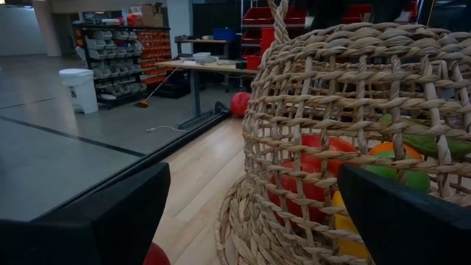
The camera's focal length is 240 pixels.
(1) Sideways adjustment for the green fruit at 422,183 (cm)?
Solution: Right by 12.1 centimeters.
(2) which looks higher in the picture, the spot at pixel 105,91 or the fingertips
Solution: The spot at pixel 105,91.
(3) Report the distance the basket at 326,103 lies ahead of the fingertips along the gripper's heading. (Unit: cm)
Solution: 8.5 centimeters.
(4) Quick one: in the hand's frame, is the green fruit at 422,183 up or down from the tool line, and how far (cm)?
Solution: Down by 3.5 centimeters.
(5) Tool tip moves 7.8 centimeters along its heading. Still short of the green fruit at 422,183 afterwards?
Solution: No.
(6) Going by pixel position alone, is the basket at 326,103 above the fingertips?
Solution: Yes.
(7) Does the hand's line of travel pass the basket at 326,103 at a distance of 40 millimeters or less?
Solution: No.
